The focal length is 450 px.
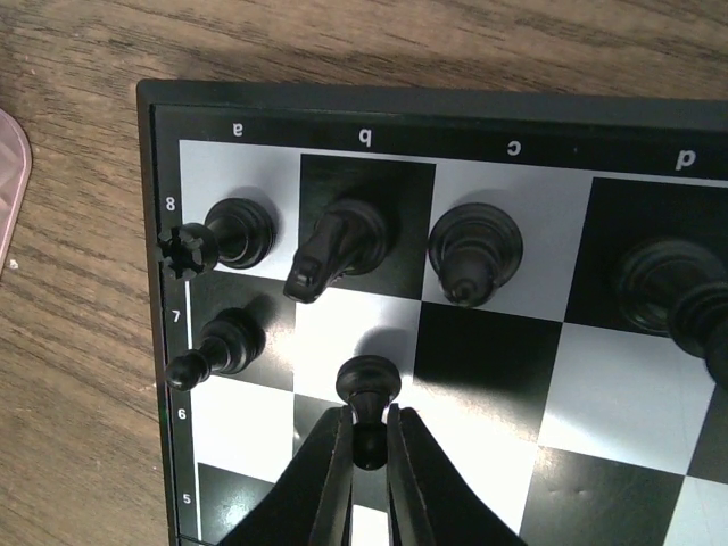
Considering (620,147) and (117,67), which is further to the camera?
(117,67)

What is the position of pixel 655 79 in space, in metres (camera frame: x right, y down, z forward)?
(0.064, -0.042, 0.096)

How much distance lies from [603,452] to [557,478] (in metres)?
0.013

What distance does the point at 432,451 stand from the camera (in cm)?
7.1

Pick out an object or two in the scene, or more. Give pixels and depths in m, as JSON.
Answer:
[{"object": "black pawn", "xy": [366, 381], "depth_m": 0.105}, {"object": "bishop", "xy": [472, 250], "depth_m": 0.071}, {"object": "knight", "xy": [341, 245], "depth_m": 0.084}, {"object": "board", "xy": [620, 393], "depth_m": 0.098}, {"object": "rook", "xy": [233, 233], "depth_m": 0.101}]

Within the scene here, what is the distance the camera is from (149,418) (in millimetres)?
160

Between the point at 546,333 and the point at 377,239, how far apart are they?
0.043 meters

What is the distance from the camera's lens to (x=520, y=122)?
0.090 meters

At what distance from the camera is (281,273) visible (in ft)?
0.370

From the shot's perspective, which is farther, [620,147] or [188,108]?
[188,108]

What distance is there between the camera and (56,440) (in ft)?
0.578

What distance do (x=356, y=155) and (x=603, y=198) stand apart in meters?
0.052

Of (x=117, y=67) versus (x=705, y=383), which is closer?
(x=705, y=383)

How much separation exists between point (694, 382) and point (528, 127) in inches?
2.55

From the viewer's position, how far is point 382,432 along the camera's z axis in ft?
0.296

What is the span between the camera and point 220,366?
0.112 meters

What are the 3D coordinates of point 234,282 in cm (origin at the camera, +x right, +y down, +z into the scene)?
(-3.3, 0.3, 11.7)

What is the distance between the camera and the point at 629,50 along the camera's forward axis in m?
0.096
